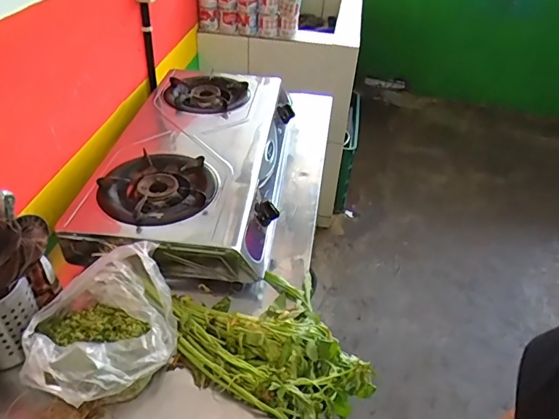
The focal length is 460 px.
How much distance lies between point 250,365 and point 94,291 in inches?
10.71

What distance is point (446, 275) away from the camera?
1.90 m

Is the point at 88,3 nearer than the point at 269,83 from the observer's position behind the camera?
Yes

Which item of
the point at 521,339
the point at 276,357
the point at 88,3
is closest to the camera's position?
the point at 276,357

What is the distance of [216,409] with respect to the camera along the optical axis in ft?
2.19

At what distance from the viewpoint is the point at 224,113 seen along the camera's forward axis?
1114mm

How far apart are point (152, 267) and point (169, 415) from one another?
21.2cm

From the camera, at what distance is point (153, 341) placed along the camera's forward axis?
2.195 ft

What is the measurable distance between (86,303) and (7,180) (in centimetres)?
25.4

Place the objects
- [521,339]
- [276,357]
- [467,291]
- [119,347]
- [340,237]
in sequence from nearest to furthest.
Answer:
[119,347], [276,357], [521,339], [467,291], [340,237]

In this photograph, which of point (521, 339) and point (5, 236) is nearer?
point (5, 236)

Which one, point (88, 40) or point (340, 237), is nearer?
point (88, 40)

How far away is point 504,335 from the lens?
1668mm

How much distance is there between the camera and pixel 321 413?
69.9 centimetres

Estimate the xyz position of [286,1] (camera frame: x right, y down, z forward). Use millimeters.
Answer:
(21, -643, 1421)

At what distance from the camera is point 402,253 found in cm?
195.6

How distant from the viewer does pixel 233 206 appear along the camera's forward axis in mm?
897

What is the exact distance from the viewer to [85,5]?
3.086ft

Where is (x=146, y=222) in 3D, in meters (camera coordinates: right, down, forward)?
(-0.232, 0.022, 0.801)

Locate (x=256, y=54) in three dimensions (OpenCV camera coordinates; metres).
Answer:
(-0.077, -0.524, 1.555)

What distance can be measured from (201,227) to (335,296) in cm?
103.0

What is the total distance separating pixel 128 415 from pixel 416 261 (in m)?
1.52

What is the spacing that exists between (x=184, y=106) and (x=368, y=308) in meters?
1.05
